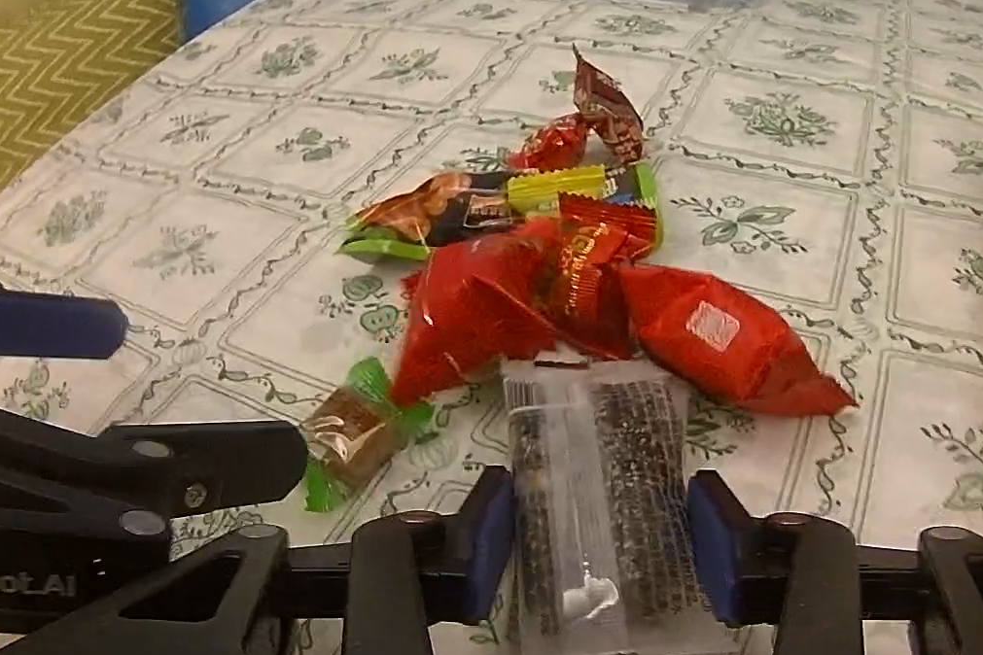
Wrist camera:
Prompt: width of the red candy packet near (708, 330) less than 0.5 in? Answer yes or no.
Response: no

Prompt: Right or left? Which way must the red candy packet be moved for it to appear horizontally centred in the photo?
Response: left

